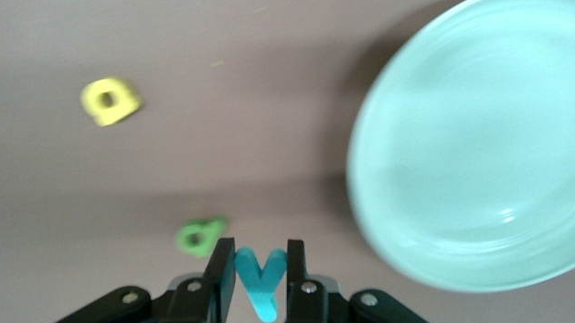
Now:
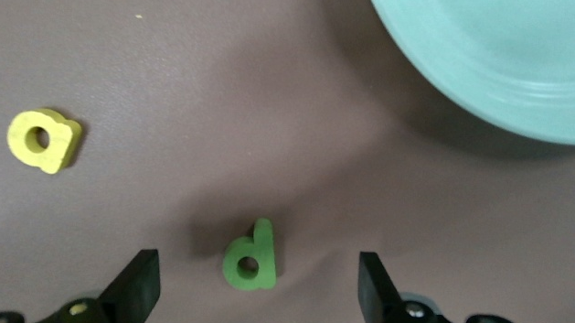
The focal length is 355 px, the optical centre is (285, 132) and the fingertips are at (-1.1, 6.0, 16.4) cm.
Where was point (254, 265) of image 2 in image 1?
[198, 239]
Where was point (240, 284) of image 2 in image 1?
[182, 247]
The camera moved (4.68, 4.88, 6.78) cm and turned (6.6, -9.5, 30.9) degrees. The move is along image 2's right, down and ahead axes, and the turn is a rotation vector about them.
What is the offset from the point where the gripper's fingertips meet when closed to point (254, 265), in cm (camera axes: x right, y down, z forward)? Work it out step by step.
Match in image 1: (198, 239)
Lens distortion: small
Without the rotation = (198, 239) rotated by (-6.6, 9.5, -30.9) degrees = (333, 297)
Parallax in x = 333 - 254 = 79 px
Pixels from centre = 333 - 285 = 48 px
Depth = (focal length · move right - pixels from centre · move ahead) / parallax = (355 · 4.68 - 48 · 6.78) / 79 = (1661.4 - 325.44) / 79 = 1335.96 / 79 = 16.9 cm
Right of the camera = (x - centre x) · depth / focal length = (254 - 285) · 16.9 / 355 = -1.5 cm
Down from the camera = (y - centre y) · depth / focal length = (265 - 132) · 16.9 / 355 = 6.3 cm
From the fingertips = (right, down, depth) - fingertips = (-1.5, 6.3, 16.9) - (-1.1, 6.0, 16.4) = (-0.4, 0.3, 0.5) cm
Between the fingers? maybe
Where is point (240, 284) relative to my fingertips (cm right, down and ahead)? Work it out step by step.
Match in image 1: (182, 247)
Lens distortion: small
Without the rotation = (182, 247) rotated by (-6.6, 9.5, -30.9) degrees = (323, 313)
Parallax in x = 323 - 240 = 83 px
Pixels from centre = 323 - 285 = 38 px
Depth = (focal length · move right - pixels from centre · move ahead) / parallax = (355 · 4.68 - 38 · 6.78) / 83 = (1661.4 - 257.64) / 83 = 1403.76 / 83 = 16.9 cm
Right of the camera = (x - centre x) · depth / focal length = (240 - 285) · 16.9 / 355 = -2.1 cm
Down from the camera = (y - centre y) · depth / focal length = (284 - 132) · 16.9 / 355 = 7.2 cm
From the fingertips = (right, down, depth) - fingertips = (-2.1, 7.2, 16.9) - (-1.1, 6.0, 16.4) = (-1.0, 1.2, 0.5) cm
Between the fingers? maybe
